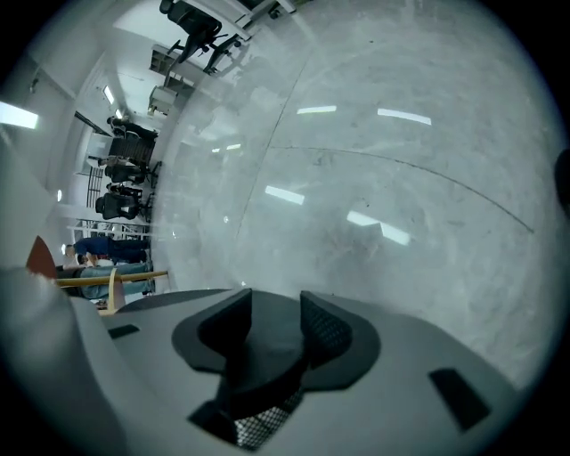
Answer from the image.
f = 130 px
- camera depth of the spot at pixel (167,283): 0.675 m.
- camera depth of the spot at pixel (327,194): 0.145 m.
- the spot at pixel (364,302) range from camera: 0.112 m.
- range to the spot at pixel (346,235): 0.131 m.
- far object the spot at pixel (262,218) vs the spot at pixel (226,183): The spot at pixel (226,183).
- the spot at pixel (302,254) camera range: 0.160 m.
